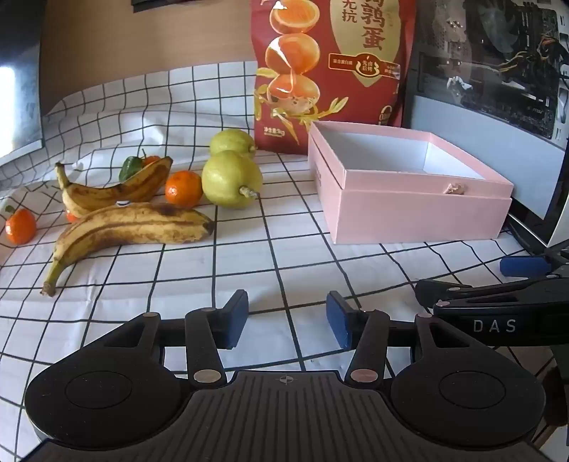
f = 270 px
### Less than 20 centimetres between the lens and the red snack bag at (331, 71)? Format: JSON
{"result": false}

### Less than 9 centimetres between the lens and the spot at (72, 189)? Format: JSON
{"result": false}

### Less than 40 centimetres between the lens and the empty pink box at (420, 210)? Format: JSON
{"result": true}

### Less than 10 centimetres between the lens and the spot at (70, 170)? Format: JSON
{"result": false}

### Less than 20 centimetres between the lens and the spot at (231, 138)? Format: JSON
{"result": false}

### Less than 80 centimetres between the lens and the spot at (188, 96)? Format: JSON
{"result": true}

